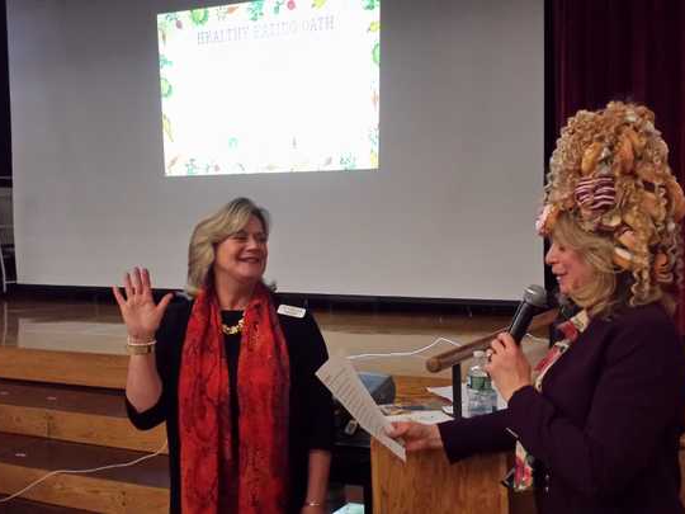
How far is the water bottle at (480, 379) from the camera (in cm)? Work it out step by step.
Endpoints: (480, 350), (482, 414)
True span ≈ 15.0 cm
Span in the image = √((482 - 480)² + (414 - 350)²) = 64 px
Focal length ≈ 750 px
Depth = focal length × true span / span in the image = 750 × 15.0 / 64 = 175.8 cm
